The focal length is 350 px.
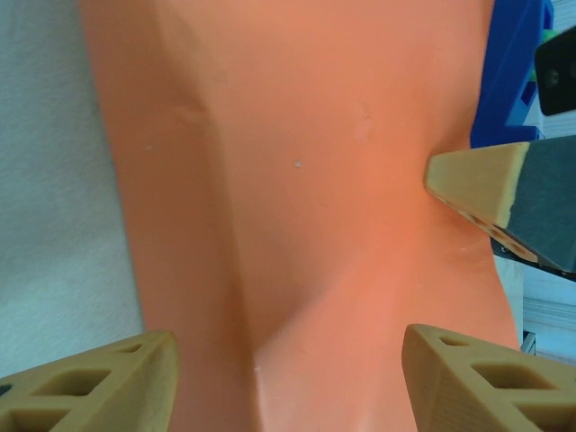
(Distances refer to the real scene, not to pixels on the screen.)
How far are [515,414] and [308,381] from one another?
0.062 meters

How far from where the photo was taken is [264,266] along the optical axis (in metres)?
0.088

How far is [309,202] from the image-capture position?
0.096 metres

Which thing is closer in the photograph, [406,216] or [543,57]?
[406,216]

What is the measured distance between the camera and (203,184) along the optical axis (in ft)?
0.269

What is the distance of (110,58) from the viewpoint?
0.089 meters

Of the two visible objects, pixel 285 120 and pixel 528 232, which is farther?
pixel 528 232

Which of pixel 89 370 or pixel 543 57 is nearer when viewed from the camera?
pixel 89 370

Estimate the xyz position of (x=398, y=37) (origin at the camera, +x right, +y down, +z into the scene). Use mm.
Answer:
(39, -61, 120)

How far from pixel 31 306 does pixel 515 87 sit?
0.394 m

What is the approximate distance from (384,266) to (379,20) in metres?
0.083

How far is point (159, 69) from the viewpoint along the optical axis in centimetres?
7.9

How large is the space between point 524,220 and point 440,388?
3.88 inches

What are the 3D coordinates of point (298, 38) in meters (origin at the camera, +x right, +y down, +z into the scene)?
(0.004, -0.046, 0.092)

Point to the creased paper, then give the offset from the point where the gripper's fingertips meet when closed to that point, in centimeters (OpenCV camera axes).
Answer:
(297, 181), offset (0.3, -4.3, 0.0)

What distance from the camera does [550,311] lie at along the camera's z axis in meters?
0.652

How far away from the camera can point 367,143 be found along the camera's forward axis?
11.2cm

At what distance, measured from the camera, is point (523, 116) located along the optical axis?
0.343m
